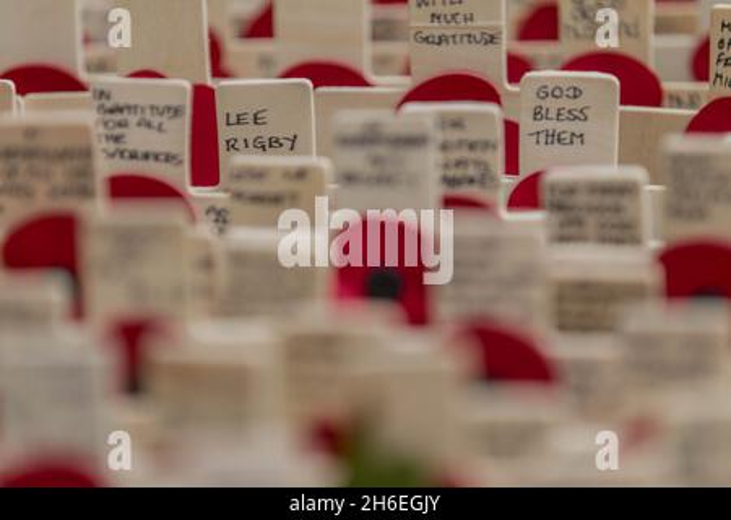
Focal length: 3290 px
Question: Report the depth value at the wooden memorial cross at 134,265. In cm, please.
Answer: The distance from the camera to the wooden memorial cross at 134,265 comes out to 64.4 centimetres.

